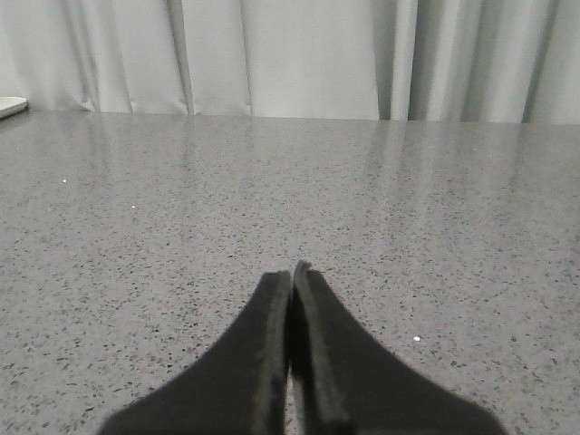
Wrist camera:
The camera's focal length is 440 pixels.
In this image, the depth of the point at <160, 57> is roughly 642 millimetres.
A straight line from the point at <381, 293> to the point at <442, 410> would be 211 millimetres long.
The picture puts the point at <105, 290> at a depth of 265 millimetres.
